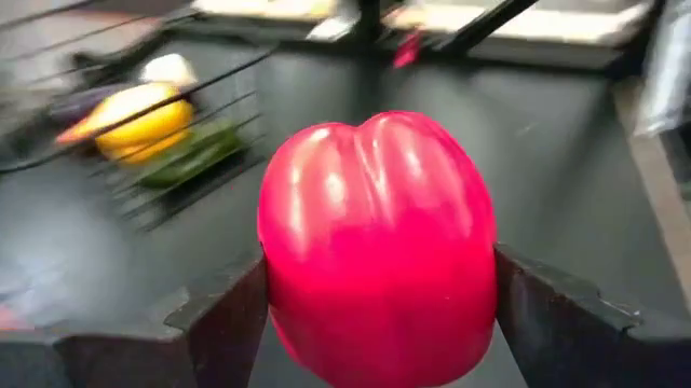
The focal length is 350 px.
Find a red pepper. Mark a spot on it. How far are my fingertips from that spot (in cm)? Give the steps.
Where the fingertips would meet: at (381, 258), depth ≈ 11.0 cm
Red pepper: at (375, 219), depth ≈ 8.7 cm
Ahead = object depth − fingertip depth = 8.7 − 11.0 = -2.3 cm
Right of the fingertips ≈ -0.3 cm
Down from the fingertips ≈ -1.4 cm
Straight-line distance = √(ahead² + right² + down²) = √((-2.3)² + (-0.3)² + (-1.4)²) = 2.7 cm
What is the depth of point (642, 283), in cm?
27.4
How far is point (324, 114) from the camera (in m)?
0.446
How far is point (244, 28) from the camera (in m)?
0.612
